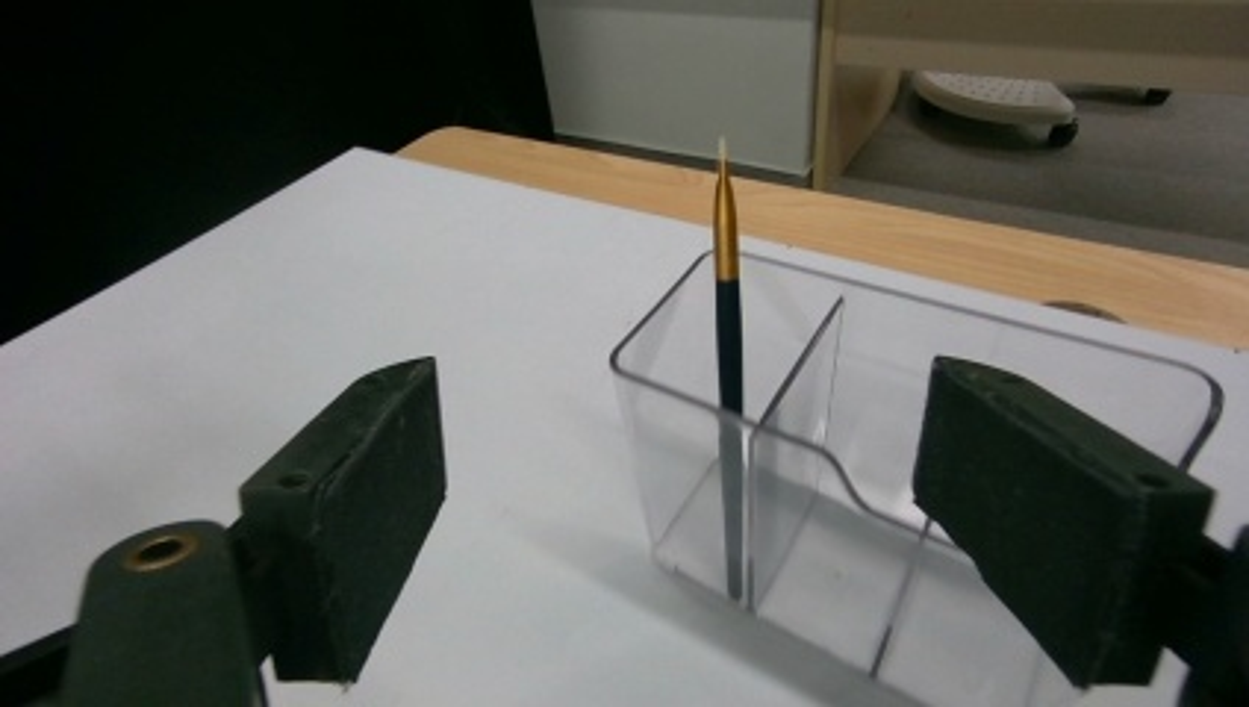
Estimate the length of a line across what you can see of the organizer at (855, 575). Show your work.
Real span ~ 11.1 cm
Edges: (845, 661), (935, 301)
Apparent span = sqrt((935 - 845)**2 + (661 - 301)**2) = 371 px
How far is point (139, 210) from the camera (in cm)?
110.4
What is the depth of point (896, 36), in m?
1.210
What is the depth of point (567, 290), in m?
0.365
